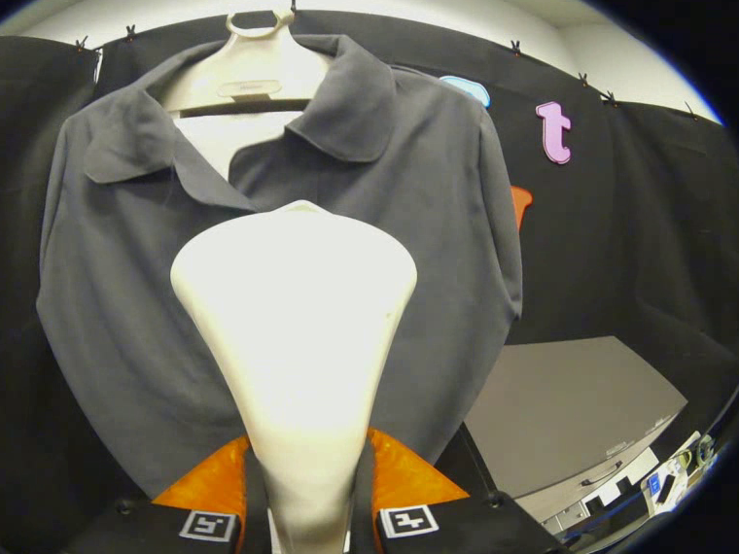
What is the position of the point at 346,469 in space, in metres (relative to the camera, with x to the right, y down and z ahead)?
(-0.005, 0.083, 0.097)

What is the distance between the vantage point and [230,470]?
0.278ft

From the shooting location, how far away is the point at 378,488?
82mm

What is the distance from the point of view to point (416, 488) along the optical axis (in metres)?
0.081

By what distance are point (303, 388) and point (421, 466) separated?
58 mm

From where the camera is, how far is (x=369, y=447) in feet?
0.370

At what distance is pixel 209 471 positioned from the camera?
0.081 m

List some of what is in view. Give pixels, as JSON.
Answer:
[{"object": "grey polo shirt", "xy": [116, 310]}, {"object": "grey tabletop", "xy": [565, 405]}, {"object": "square printed marker", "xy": [409, 520]}, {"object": "white garment steamer", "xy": [297, 328]}, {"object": "white hanger", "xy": [253, 75]}]

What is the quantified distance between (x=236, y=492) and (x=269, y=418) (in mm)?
35

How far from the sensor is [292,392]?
99 millimetres

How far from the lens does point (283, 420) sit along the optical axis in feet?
0.315

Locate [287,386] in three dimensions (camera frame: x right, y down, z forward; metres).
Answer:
(-0.027, 0.043, 0.099)

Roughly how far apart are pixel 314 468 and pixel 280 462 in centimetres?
1.3

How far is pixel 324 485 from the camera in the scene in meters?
0.092
